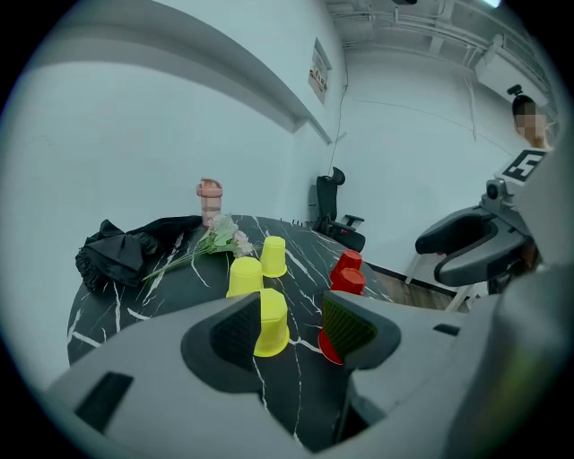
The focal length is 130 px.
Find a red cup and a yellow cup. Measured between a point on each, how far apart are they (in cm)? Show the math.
Red cup: at (350, 258), depth: about 27.8 cm
Yellow cup: at (273, 265), depth: about 29.2 cm
Offset in the image plane: about 16.9 cm
Depth offset = 29.2 - 27.8 = 1.4 cm
Total distance = sqrt(offset in the image plane^2 + depth offset^2) = sqrt(16.9^2 + 1.4^2) = 17.0 cm
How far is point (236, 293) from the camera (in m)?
0.190
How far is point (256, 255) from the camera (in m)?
0.369
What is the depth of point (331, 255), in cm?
43.0
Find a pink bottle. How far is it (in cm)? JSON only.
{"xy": [210, 188], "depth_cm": 43.8}
